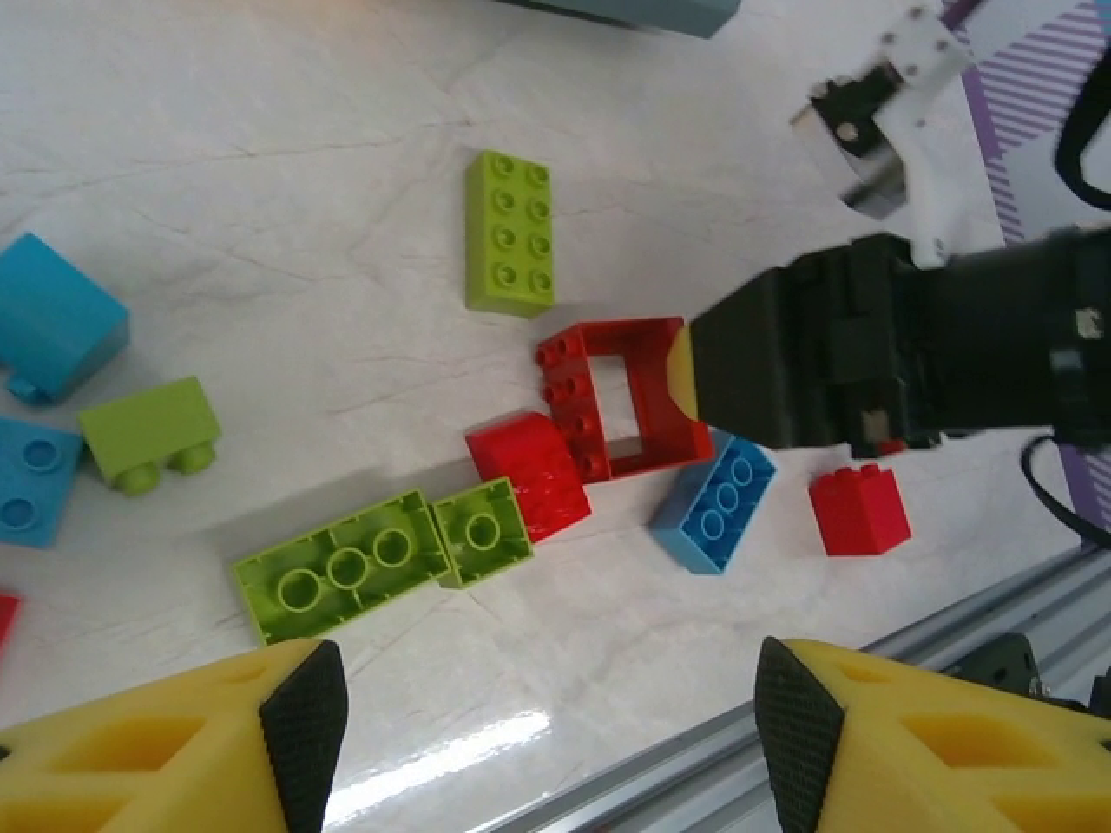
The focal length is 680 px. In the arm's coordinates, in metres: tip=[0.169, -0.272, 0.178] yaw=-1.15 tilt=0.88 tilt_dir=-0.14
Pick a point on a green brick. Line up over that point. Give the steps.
Green brick: at (353, 564)
Going straight down, the gripper lands at: (296, 633)
Error right in the picture: about 0.016 m
Error up in the picture: about 0.021 m
Picture right, in the arm's axes = (cos(yaw), sin(yaw)) = (cos(-1.15), sin(-1.15)) = (0.408, -0.913)
Picture up, in the arm's axes = (-sin(yaw), cos(yaw)) = (0.913, 0.408)
Move = error right * picture right + error up * picture up = 0.016 * (0.408, -0.913) + 0.021 * (0.913, 0.408) = (0.026, -0.006) m
Goal = tip + move = (0.169, -0.272) + (0.026, -0.006) = (0.195, -0.278) m
Distance to move = sqrt(0.026^2 + (-0.006)^2) = 0.027 m
Lined up already (within 0.02 m)? 0.027 >= 0.02, so no
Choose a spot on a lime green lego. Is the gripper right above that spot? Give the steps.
Lime green lego: at (511, 282)
Going straight down, the gripper lands at: (296, 633)
Error right in the picture: about 0.068 m
Error up in the picture: about 0.130 m
Picture right, in the arm's axes = (cos(yaw), sin(yaw)) = (cos(-1.15), sin(-1.15)) = (0.408, -0.913)
Picture up, in the arm's axes = (-sin(yaw), cos(yaw)) = (0.913, 0.408)
Move = error right * picture right + error up * picture up = 0.068 * (0.408, -0.913) + 0.130 * (0.913, 0.408) = (0.146, -0.009) m
Goal = tip + move = (0.169, -0.272) + (0.146, -0.009) = (0.315, -0.281) m
Distance to move = sqrt(0.146^2 + (-0.009)^2) = 0.146 m
Lined up (within 0.02 m)? 0.146 >= 0.02, so no
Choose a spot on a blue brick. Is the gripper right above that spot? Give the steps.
Blue brick: at (700, 524)
Going straight down, the gripper lands at: (296, 633)
Error right in the picture: about 0.164 m
Error up in the picture: about 0.041 m
Picture right, in the arm's axes = (cos(yaw), sin(yaw)) = (cos(-1.15), sin(-1.15)) = (0.408, -0.913)
Picture up, in the arm's axes = (-sin(yaw), cos(yaw)) = (0.913, 0.408)
Move = error right * picture right + error up * picture up = 0.164 * (0.408, -0.913) + 0.041 * (0.913, 0.408) = (0.104, -0.133) m
Goal = tip + move = (0.169, -0.272) + (0.104, -0.133) = (0.273, -0.405) m
Distance to move = sqrt(0.104^2 + (-0.133)^2) = 0.169 m
Lined up (within 0.02 m)? 0.169 >= 0.02, so no
